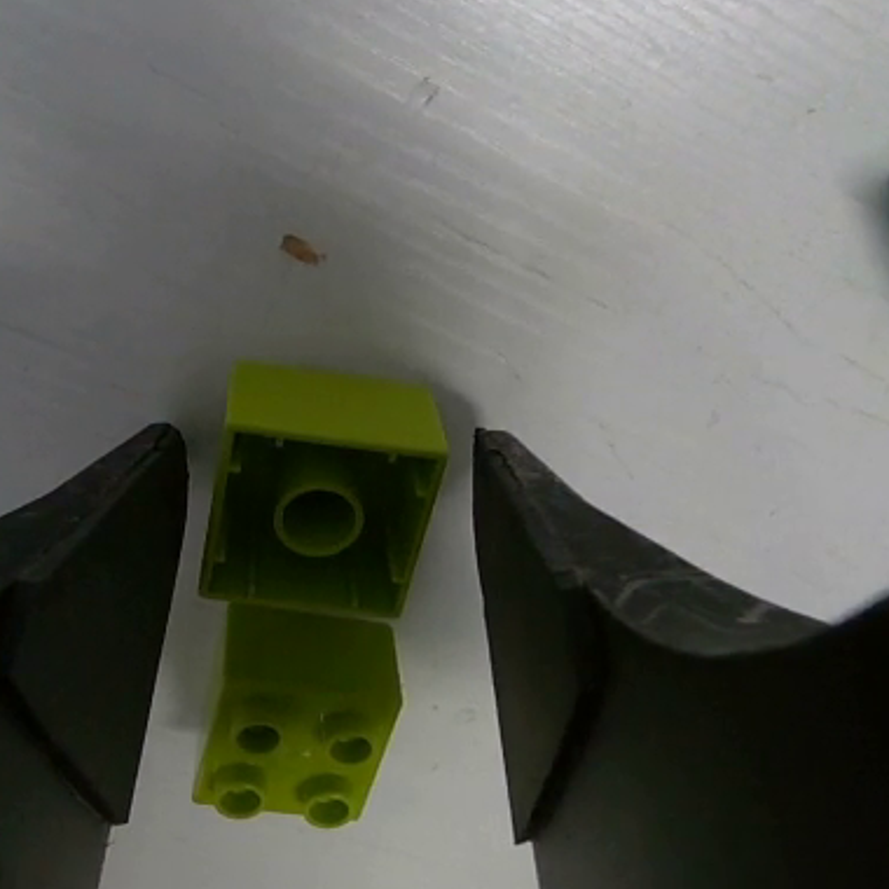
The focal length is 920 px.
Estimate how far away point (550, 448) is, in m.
0.16
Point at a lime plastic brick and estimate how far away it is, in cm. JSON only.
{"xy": [312, 688], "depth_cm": 15.4}
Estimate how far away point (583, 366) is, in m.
0.15
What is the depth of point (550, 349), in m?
0.15
